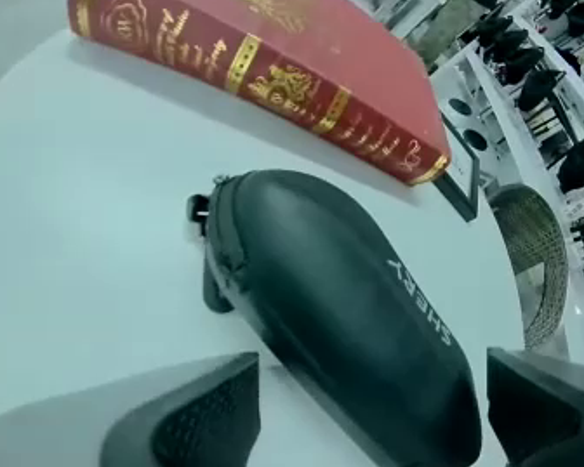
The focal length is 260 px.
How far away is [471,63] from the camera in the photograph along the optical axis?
44.90 inches

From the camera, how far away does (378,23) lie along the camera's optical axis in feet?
0.730

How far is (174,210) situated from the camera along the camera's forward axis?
0.124 metres

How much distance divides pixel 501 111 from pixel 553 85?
295mm

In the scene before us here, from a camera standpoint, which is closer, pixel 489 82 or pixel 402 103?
pixel 402 103

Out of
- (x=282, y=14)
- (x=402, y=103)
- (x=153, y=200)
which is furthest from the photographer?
(x=402, y=103)

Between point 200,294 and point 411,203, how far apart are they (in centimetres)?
17.8

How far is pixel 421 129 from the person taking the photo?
17.1 centimetres

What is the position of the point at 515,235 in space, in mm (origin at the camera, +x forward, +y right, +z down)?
(607, 671, 9)

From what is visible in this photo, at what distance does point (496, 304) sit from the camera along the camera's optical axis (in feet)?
0.721

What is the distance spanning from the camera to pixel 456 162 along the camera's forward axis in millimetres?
282

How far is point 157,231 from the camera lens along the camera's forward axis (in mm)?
117

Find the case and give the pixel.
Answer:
(332, 306)

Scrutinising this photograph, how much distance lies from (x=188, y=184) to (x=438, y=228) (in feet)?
0.677

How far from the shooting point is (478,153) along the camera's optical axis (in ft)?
4.004

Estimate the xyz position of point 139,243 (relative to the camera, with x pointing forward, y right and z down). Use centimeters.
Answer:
(11.2, -6.5, 0.4)

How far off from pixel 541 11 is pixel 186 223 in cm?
188.1
